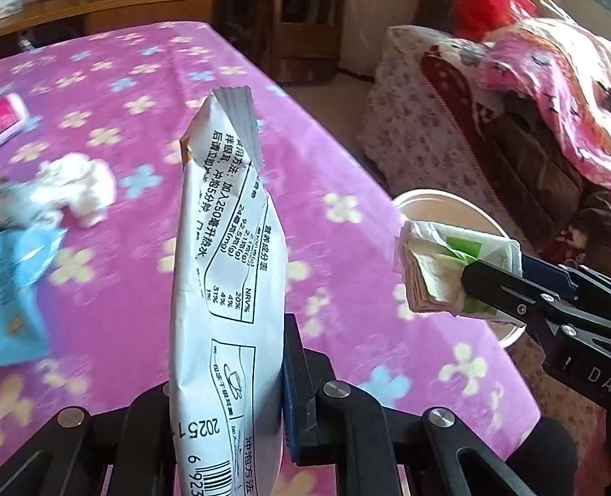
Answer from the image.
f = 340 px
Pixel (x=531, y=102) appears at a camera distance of 54.8cm.
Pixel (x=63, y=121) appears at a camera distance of 31.1cm.
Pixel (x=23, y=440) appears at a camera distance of 12.7cm.
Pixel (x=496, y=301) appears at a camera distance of 14.3cm.
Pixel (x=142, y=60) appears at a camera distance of 44.2cm.
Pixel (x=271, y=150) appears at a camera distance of 34.6cm.
